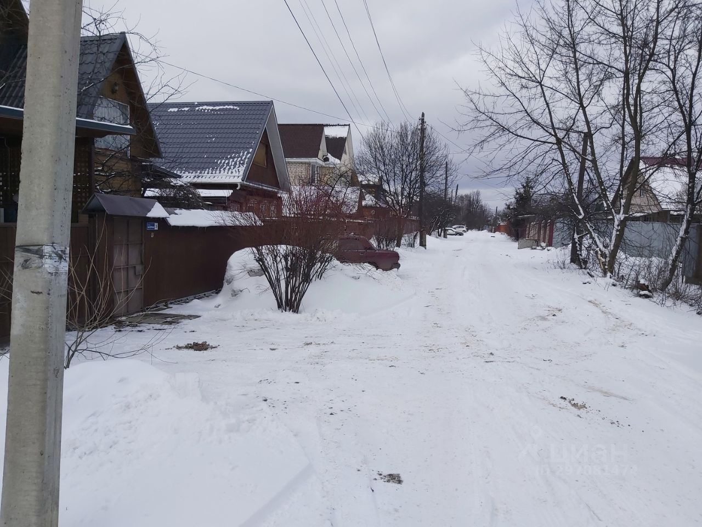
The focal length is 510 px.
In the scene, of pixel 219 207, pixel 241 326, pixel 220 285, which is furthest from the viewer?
pixel 219 207

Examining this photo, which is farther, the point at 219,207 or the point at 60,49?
the point at 219,207

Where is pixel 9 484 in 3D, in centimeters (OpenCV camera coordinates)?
(-146, 94, 216)

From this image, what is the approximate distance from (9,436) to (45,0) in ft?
6.15

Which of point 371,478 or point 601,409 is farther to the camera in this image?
point 601,409

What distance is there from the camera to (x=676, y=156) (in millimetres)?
13609

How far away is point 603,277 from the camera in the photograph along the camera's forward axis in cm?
1558

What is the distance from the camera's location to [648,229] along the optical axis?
82.4 feet

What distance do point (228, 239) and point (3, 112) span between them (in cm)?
795

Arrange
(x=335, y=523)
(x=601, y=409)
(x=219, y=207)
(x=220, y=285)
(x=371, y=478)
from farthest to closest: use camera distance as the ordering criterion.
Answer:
(x=219, y=207) → (x=220, y=285) → (x=601, y=409) → (x=371, y=478) → (x=335, y=523)

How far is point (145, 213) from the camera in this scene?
34.1ft

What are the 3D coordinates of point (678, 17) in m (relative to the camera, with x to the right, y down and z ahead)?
(7.92, -5.95, 12.28)

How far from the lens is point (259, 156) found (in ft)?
75.5

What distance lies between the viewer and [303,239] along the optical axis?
10.5 m

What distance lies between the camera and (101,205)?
29.8 feet

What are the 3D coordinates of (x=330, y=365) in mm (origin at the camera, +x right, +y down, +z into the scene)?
(-270, 1375, 6855)

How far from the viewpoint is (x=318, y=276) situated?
11.5 meters

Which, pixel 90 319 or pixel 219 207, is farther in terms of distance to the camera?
pixel 219 207

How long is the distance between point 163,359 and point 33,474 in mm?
5047

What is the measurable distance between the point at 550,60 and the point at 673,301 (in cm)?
875

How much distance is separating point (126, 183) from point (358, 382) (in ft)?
39.9

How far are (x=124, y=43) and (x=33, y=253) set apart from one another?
529 inches

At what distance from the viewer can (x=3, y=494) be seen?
84.6 inches
